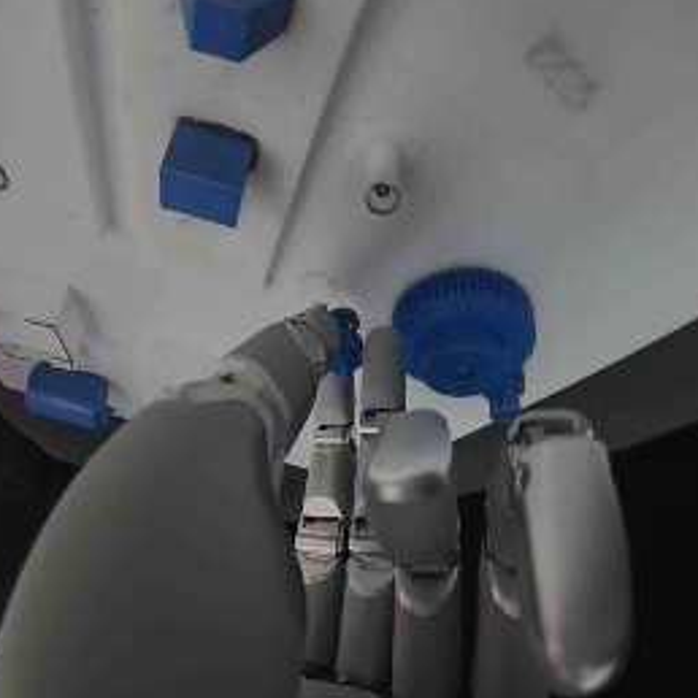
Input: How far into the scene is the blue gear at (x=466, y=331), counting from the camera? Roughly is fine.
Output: It's roughly 14 cm from the lens.
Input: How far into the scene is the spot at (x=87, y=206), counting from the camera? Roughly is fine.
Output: It's roughly 11 cm from the lens.
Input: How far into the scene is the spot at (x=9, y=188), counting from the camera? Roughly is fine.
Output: It's roughly 9 cm from the lens.
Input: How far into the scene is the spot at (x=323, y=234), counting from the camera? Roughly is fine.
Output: It's roughly 13 cm from the lens.
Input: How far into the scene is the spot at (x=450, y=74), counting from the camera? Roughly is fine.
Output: It's roughly 8 cm from the lens.
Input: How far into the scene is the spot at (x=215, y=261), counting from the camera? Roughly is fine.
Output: It's roughly 13 cm from the lens.
